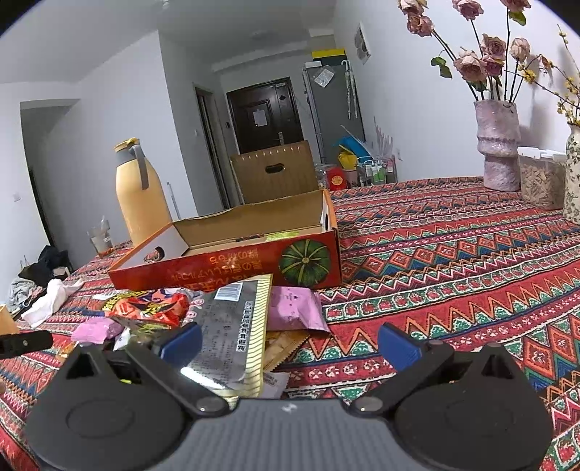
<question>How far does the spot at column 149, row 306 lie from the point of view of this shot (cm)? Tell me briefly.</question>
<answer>It's roughly 22.2 centimetres from the lens.</answer>
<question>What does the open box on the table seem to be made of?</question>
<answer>Cardboard</answer>
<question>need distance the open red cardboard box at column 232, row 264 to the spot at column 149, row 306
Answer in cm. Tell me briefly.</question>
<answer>Roughly 10.8 centimetres in a straight line.</answer>
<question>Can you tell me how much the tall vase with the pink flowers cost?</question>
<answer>I can't tell its price from here.</answer>
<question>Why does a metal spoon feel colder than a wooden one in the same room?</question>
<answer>Metal conducts heat away from your hand faster than wood does.</answer>
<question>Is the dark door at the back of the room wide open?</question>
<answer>No, it's closed.</answer>
